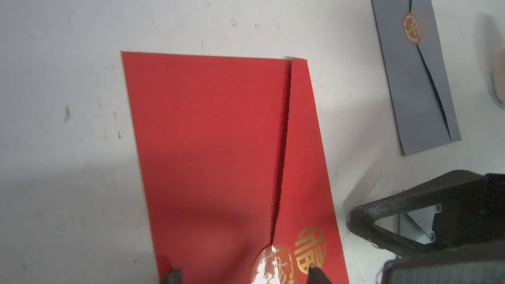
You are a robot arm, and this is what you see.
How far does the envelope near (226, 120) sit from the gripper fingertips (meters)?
~0.069 m
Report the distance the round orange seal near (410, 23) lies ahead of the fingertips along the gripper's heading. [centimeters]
~18.9 cm
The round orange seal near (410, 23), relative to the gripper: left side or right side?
right
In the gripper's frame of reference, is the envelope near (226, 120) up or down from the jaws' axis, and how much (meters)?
up 0.045 m
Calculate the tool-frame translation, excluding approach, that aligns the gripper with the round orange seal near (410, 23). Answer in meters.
right 0.177 m, then up 0.091 m
